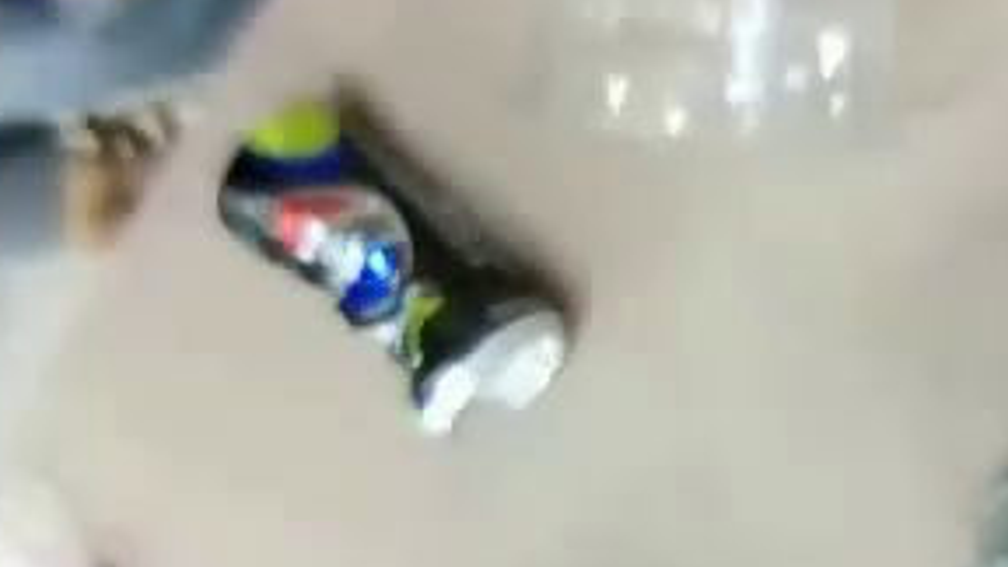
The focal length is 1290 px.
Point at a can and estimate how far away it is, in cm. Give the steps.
Pixel: (320, 194)
Endpoints: (257, 127), (529, 404)
Apparent size = √((529 - 257)² + (404 - 127)²) = 388 px
Real size ≈ 11.8 cm
Depth = focal length × real size / apparent size = 1290 × 11.8 / 388 = 39.2 cm
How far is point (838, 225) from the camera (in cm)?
32.1
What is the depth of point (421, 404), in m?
0.356
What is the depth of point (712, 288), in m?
0.350
